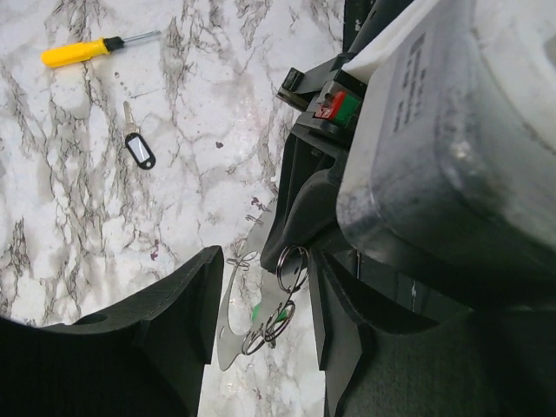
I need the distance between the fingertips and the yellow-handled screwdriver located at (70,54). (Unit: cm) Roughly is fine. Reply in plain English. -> Approximately 41 centimeters.
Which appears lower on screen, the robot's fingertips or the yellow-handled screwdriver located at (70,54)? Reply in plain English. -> The robot's fingertips are lower in the image.
